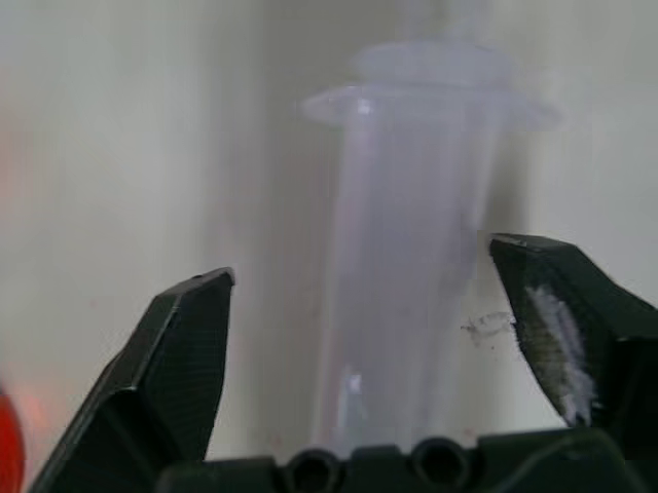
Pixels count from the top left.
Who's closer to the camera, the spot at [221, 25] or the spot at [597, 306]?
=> spot at [597, 306]
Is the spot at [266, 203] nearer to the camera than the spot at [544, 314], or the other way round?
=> spot at [544, 314]
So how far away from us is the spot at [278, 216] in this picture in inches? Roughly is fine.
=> 5
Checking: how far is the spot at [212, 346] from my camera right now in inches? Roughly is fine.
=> 3
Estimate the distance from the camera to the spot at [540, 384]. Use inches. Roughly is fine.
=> 3
